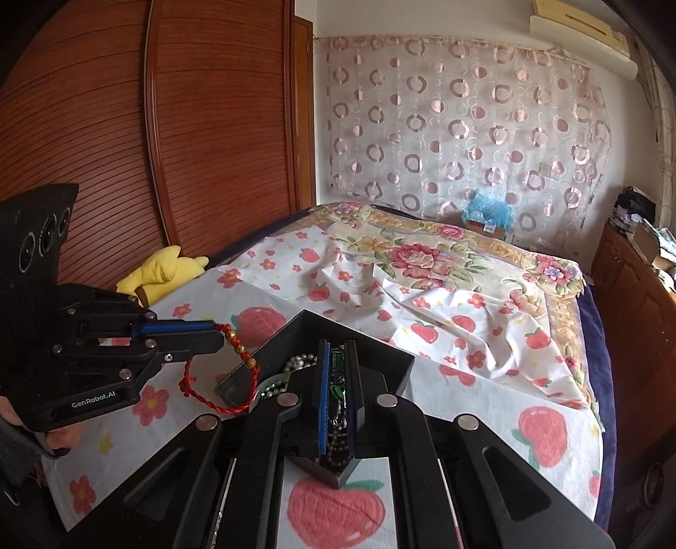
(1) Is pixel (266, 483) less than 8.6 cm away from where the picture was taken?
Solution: Yes
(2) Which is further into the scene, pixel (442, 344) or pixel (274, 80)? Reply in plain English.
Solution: Pixel (274, 80), it's more distant.
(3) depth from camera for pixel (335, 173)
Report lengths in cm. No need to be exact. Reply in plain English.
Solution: Approximately 217 cm.
